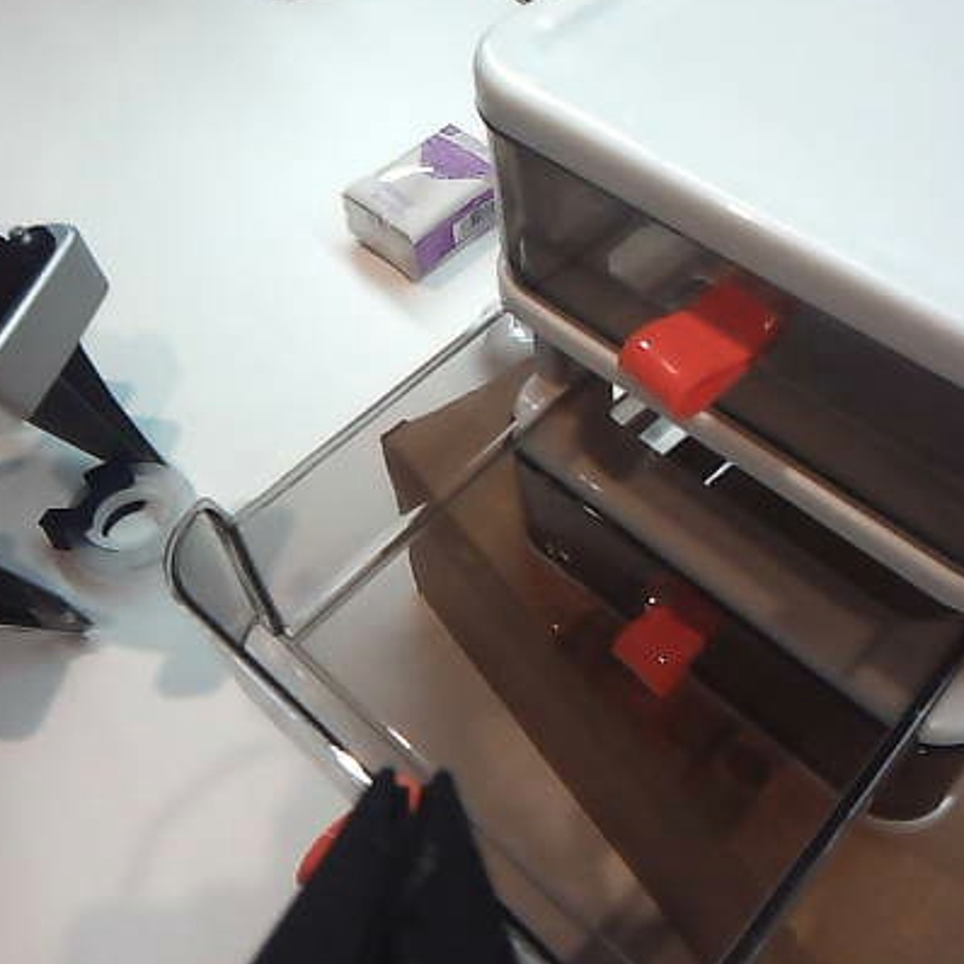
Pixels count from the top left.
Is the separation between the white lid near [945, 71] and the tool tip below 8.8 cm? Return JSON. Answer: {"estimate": false}
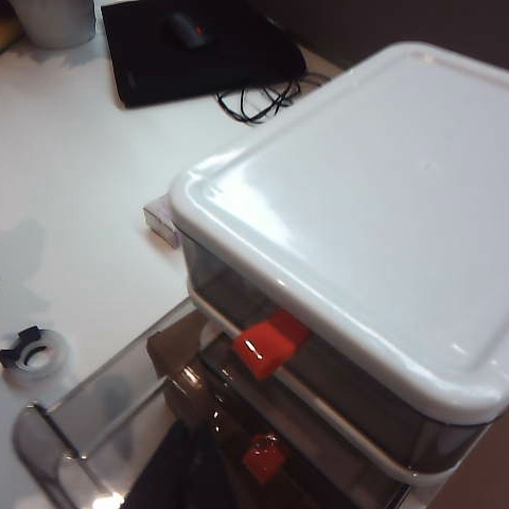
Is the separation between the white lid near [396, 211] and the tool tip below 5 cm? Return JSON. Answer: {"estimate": false}
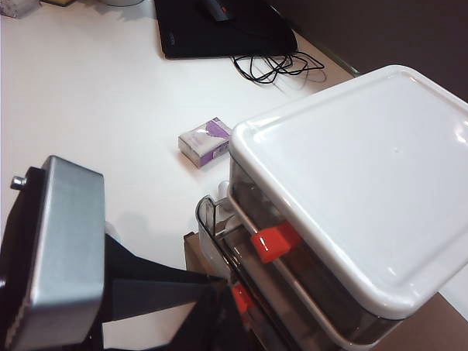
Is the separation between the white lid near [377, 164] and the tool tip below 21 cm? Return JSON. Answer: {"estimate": true}
